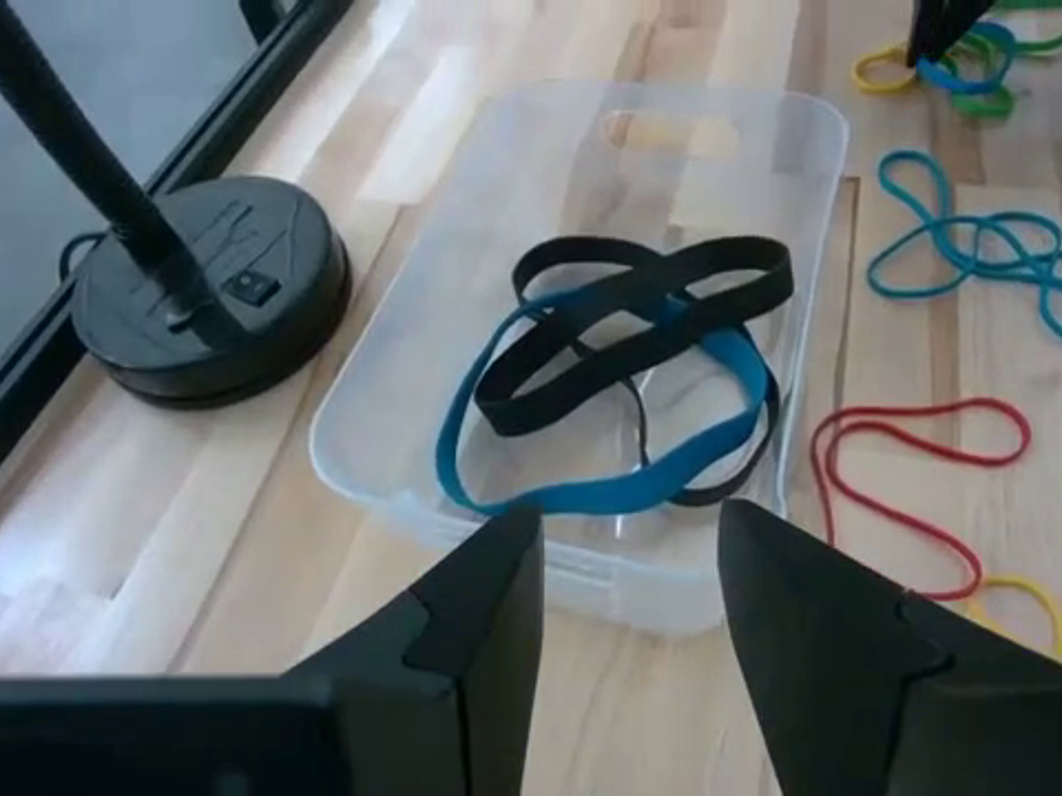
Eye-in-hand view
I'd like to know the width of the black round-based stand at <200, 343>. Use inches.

About 4.5 in

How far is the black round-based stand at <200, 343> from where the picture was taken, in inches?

About 12.2 in

